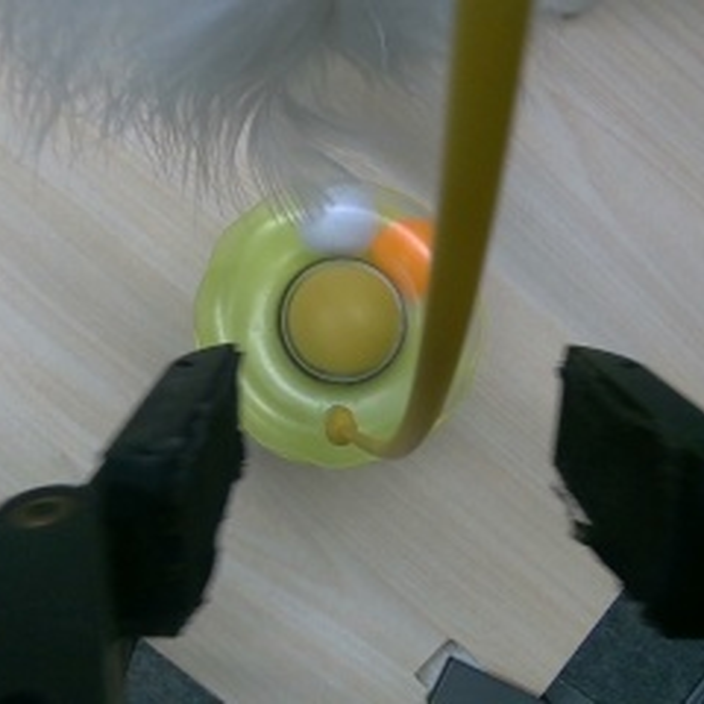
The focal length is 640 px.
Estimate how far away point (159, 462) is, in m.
0.07
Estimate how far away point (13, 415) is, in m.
0.23
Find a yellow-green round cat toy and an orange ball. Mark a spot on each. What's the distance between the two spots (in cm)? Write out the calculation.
Yellow-green round cat toy: pixel (332, 344), depth ≈ 17.9 cm
Orange ball: pixel (409, 250), depth ≈ 18.1 cm
Offset across the image ≈ 3.4 cm
Depth offset = 18.1 - 17.9 = 0.2 cm
Distance = sqrt(offset across the image^2 + depth offset^2) = sqrt(3.4^2 + 0.2^2) = 3.4 cm
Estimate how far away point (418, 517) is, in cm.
24.0
